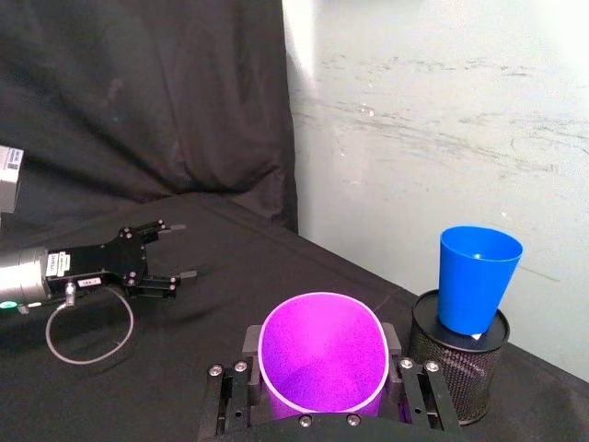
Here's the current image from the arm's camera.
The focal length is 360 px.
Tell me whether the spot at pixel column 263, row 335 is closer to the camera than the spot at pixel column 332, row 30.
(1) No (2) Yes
2
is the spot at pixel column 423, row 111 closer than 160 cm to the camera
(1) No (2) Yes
2
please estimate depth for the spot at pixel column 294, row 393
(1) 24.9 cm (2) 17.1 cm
2
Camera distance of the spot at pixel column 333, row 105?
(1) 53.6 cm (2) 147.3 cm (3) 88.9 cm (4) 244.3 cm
3
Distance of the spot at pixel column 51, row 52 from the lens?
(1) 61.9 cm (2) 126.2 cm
1
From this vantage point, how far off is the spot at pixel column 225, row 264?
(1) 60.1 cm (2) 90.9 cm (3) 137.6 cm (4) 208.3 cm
1
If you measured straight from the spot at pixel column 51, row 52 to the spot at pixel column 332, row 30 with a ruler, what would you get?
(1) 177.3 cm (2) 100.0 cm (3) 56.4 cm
3
